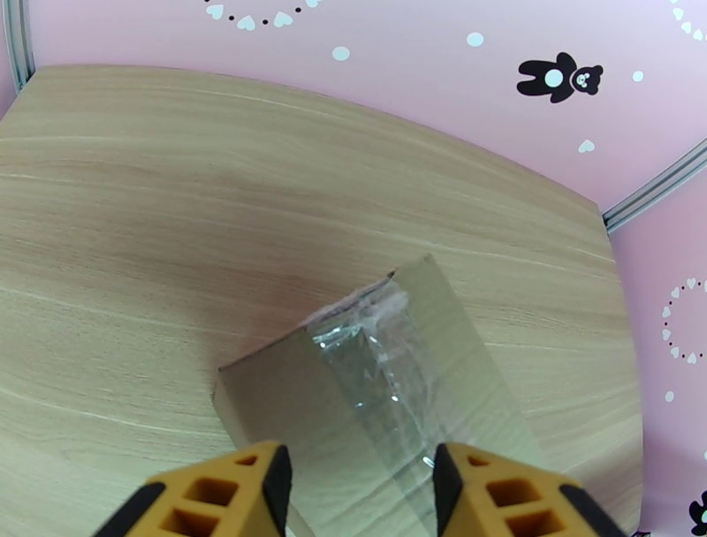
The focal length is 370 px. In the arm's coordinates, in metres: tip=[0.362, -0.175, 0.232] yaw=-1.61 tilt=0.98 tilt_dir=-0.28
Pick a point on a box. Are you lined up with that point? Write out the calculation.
Box: pixel (386, 375)
Spot straight below the gripper: (313, 451)
Gap right in the image ≈ 0.033 m
Gap up in the image ≈ 0.035 m
Image right, in the arm's axes = (cos(yaw), sin(yaw)) = (cos(-1.61), sin(-1.61)) = (-0.039, -0.999)
Image up, in the arm's axes = (-sin(yaw), cos(yaw)) = (0.999, -0.039)
Move = gap right × image right + gap up × image up = 0.033 × (-0.039, -0.999) + 0.035 × (0.999, -0.039) = (0.034, -0.034) m
Target = tip + move = (0.362, -0.175) + (0.034, -0.034) = (0.396, -0.209) m
Length of the move = √(0.034² + (-0.034)²) = 0.048 m
Lined up (within 0.02 m)? 0.048 ≥ 0.02, so no
